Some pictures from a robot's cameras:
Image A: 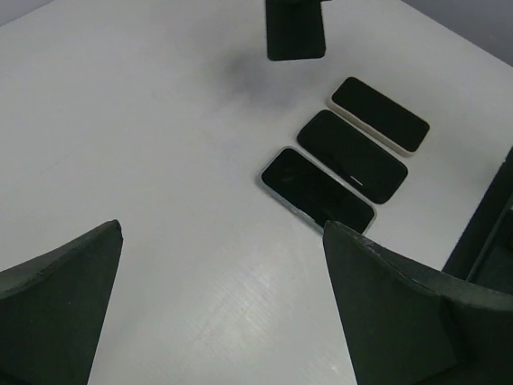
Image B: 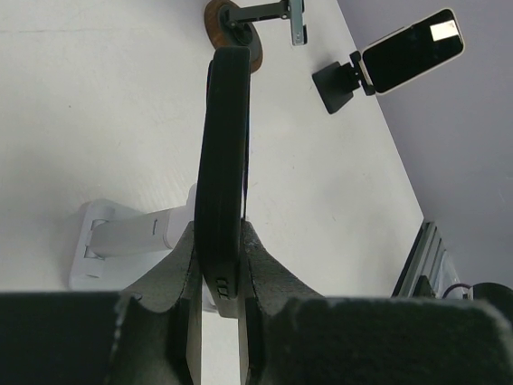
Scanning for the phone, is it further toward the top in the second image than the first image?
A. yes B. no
A.
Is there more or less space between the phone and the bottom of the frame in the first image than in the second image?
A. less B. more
A.
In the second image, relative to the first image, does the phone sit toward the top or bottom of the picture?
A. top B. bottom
A.
